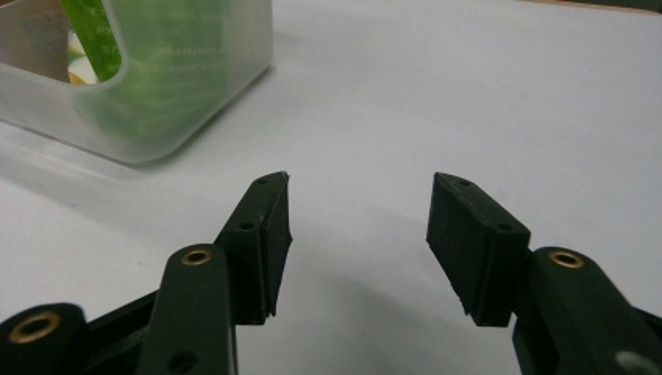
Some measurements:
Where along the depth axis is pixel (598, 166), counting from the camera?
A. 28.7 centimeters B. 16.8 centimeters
B. 16.8 centimeters
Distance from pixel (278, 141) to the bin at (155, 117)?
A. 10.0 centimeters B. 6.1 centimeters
B. 6.1 centimeters
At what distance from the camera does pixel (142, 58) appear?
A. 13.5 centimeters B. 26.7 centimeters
A. 13.5 centimeters
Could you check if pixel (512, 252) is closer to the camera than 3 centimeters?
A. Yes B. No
B. No
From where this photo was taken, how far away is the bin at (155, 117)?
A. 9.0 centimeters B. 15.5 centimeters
B. 15.5 centimeters
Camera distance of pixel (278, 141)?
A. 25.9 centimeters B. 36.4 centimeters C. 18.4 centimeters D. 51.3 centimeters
C. 18.4 centimeters
